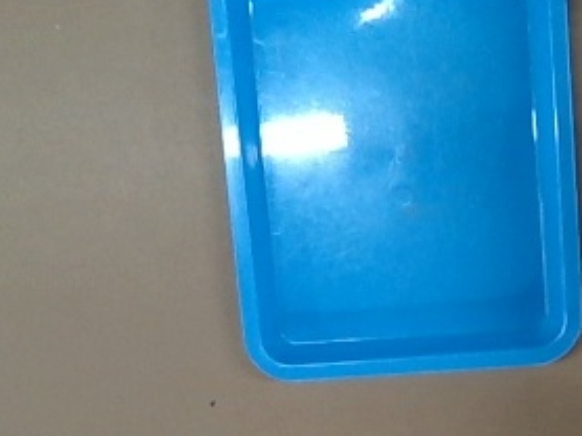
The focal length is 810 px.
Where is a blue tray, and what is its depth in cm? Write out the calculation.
Location: (396, 57)
Endpoints: (227, 162), (572, 136)
Apparent size = √((572 − 227)² + (162 − 136)²) = 346 px
Real size ≈ 26.3 cm
Depth = focal length × real size / apparent size = 810 × 26.3 / 346 = 61.6 cm
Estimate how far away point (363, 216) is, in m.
0.649
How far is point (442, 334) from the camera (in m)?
0.659
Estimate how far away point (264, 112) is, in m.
0.640
